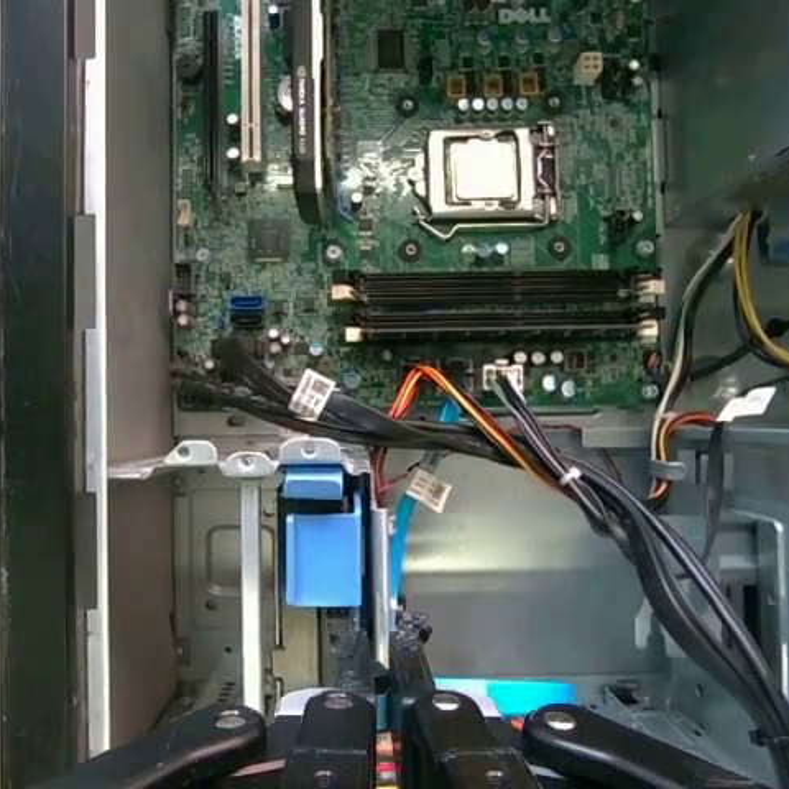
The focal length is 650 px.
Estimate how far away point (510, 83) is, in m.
0.329
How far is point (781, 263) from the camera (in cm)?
33.4
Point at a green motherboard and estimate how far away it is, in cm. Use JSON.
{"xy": [480, 242], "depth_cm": 32.7}
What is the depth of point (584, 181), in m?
0.327
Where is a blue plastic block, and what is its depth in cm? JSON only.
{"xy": [324, 543], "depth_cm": 18.4}
